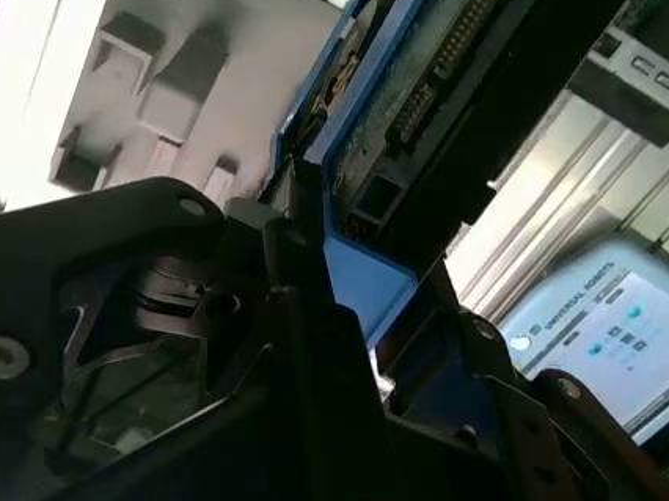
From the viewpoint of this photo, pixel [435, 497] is 8 centimetres away.
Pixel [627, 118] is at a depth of 34 centimetres.
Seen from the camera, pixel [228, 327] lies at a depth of 11 centimetres.
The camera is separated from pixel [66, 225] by 9 centimetres.
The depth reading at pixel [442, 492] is 8 centimetres.
